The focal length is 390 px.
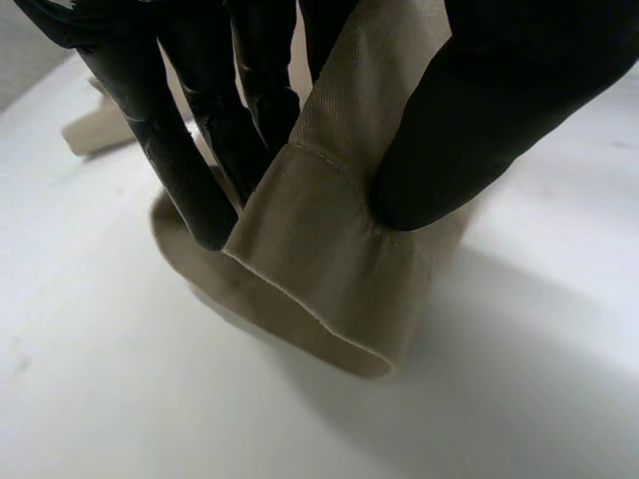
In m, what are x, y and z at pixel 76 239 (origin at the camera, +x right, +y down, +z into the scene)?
(-0.164, -0.003, 0.261)

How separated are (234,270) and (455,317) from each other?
0.10 metres

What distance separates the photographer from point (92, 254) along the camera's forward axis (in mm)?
241

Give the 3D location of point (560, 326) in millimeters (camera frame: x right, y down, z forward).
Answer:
(83, 29, 134)

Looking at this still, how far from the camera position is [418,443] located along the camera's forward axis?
12.5cm

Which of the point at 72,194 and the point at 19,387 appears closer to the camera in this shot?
the point at 19,387

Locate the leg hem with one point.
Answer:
(310,268)

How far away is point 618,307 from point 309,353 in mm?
113

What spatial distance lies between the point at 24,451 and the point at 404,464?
16.3cm

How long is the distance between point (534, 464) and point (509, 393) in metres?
0.02

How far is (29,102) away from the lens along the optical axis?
562mm

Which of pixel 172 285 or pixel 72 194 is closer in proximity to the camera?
pixel 172 285

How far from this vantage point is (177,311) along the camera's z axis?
0.19 meters

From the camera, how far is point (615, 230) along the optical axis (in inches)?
6.08

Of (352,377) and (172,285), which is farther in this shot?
(172,285)

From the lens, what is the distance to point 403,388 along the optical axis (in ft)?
0.45

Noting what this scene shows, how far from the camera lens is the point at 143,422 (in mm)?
157

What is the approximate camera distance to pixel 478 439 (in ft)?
0.40
